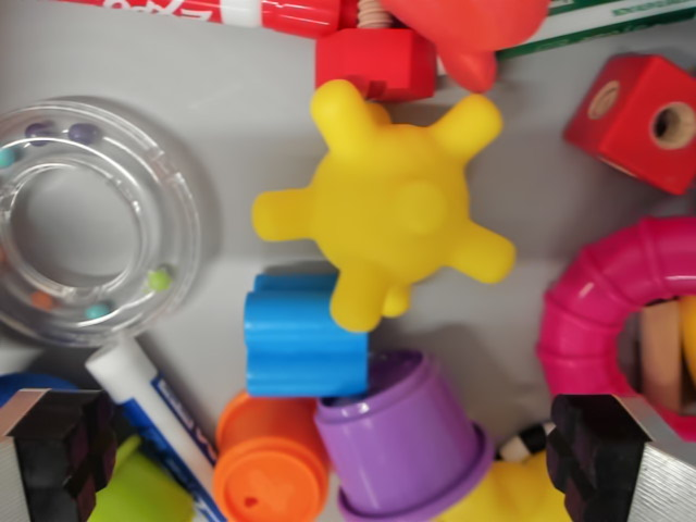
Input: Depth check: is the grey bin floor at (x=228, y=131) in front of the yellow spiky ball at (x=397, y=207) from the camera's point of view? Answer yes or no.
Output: no
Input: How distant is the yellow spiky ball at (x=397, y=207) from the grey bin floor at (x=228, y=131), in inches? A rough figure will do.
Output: 3
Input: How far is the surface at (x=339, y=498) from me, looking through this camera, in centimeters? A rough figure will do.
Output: 20
